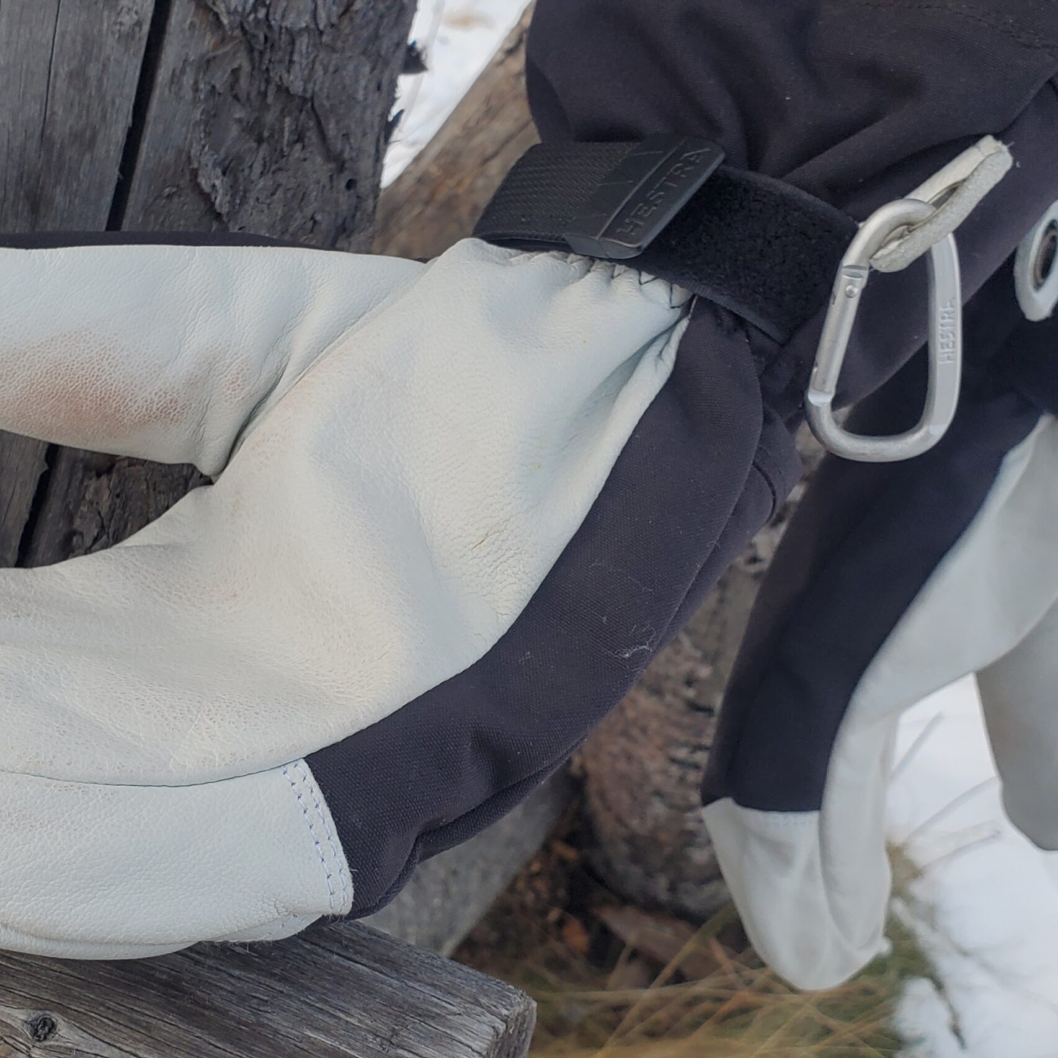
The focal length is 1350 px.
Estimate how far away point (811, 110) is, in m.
0.308
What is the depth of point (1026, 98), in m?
0.300
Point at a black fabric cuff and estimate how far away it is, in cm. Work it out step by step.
Location: (701, 239)
Opposite edges: (503, 185), (837, 267)
Apparent size = √((837 − 503)² + (267 − 185)²) = 344 px
Actual size ≈ 7.9 cm
Distance from the camera = focal length × actual size ÷ apparent size = 1350 × 7.9 ÷ 344 = 31.0 cm
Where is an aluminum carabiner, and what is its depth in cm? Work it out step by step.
Location: (937, 338)
Opposite edges: (871, 459), (911, 199)
Apparent size = √((911 − 871)² + (459 − 199)²) = 263 px
Actual size ≈ 6.1 cm
Distance from the camera = focal length × actual size ÷ apparent size = 1350 × 6.1 ÷ 263 = 31.3 cm
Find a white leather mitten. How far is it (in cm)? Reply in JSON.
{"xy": [203, 606], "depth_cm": 29.4}
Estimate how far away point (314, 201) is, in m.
0.417
